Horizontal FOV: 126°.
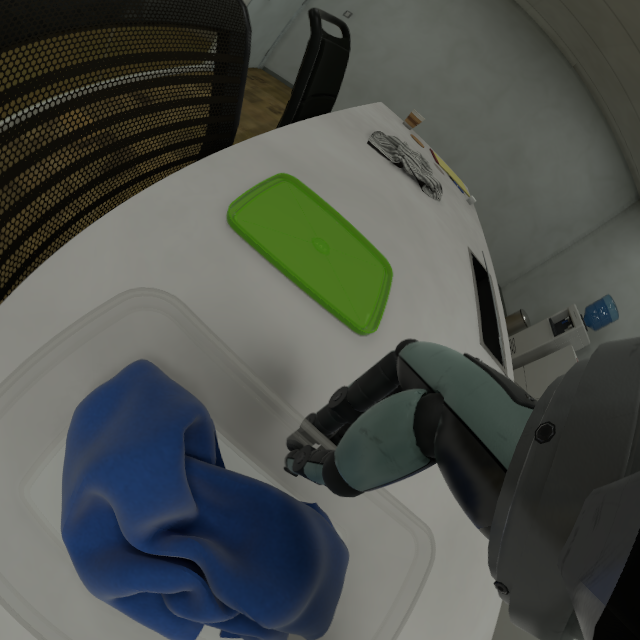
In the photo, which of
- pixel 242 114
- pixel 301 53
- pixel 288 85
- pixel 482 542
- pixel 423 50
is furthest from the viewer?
pixel 288 85

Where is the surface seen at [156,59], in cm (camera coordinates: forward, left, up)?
(18.9, 17.6, 28.1)

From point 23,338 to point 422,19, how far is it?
380.1 centimetres

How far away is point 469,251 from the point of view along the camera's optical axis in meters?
0.793

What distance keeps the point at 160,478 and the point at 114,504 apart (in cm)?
2.7

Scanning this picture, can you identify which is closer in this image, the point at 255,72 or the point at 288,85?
the point at 255,72

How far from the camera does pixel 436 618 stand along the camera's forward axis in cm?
20.0

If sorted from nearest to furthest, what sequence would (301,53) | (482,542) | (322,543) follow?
(322,543)
(482,542)
(301,53)

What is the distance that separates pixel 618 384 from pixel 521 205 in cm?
402.9

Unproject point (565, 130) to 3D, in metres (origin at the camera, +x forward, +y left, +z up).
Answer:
(1.974, -2.800, 2.162)

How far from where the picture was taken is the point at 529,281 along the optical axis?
328.7 cm

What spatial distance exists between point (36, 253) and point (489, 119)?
12.289 feet

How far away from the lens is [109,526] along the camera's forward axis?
0.299 ft

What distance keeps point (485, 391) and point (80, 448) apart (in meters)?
0.159

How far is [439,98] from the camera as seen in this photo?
2.386m

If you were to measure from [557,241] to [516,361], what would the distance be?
1963mm

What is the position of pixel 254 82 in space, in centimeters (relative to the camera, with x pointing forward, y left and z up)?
(230.4, 68.8, 249.5)

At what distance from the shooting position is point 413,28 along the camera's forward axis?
1875mm

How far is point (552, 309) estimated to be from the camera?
8.869 ft

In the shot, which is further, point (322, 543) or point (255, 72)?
point (255, 72)

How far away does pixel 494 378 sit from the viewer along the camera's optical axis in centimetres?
6.7

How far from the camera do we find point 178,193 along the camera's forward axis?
26.3 centimetres

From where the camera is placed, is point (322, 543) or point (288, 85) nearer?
point (322, 543)
